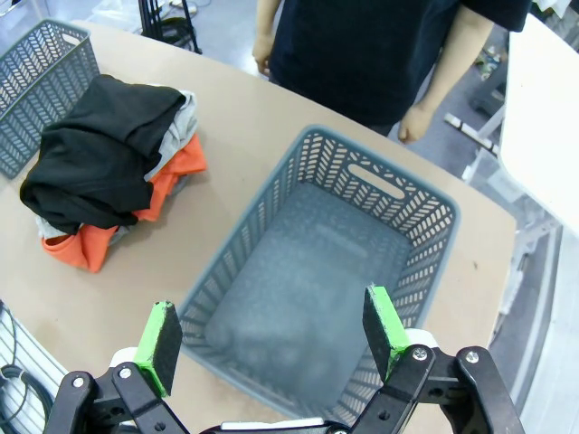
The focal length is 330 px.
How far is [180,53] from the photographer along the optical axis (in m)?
0.597

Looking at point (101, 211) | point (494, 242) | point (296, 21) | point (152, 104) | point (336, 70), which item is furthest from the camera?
point (336, 70)

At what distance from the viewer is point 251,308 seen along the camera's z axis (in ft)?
1.390

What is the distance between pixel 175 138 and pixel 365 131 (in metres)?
0.319

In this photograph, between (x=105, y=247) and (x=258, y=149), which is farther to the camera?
(x=258, y=149)

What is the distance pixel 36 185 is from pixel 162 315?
1.140 feet

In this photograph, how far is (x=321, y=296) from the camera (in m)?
0.437

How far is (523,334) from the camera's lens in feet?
4.285

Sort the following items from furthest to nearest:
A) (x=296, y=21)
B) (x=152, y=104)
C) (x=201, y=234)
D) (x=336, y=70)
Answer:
1. (x=336, y=70)
2. (x=296, y=21)
3. (x=201, y=234)
4. (x=152, y=104)

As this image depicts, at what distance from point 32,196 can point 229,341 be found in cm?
33.1

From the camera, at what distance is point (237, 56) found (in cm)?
180.9

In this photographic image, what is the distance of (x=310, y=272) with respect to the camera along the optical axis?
44.9 cm

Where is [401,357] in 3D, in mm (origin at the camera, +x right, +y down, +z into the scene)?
(35, 42, 94)

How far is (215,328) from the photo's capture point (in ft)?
1.343

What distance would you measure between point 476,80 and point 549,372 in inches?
78.82

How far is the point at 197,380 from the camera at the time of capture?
385 mm

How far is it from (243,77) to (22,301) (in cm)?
55.9

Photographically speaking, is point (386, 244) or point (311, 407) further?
point (386, 244)

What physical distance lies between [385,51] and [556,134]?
0.589 meters

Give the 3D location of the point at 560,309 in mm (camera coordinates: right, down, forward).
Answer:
(1396, 433, 1240)

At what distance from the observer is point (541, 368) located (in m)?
1.154

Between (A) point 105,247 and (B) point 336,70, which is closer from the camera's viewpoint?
(A) point 105,247

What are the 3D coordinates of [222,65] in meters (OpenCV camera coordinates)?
(-0.132, -0.315, 0.589)
